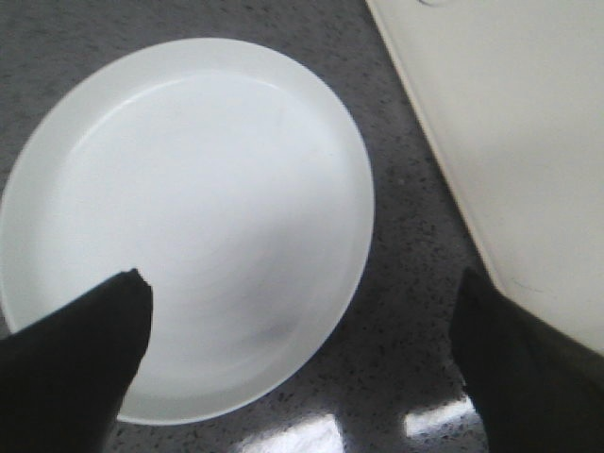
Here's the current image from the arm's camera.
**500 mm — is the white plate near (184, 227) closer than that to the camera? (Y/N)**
Y

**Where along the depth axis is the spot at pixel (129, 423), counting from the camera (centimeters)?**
Looks like 21.6 cm.

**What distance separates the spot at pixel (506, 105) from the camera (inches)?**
Depth: 9.1 in.

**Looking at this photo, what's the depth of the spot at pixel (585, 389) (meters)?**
Looks like 0.069 m.

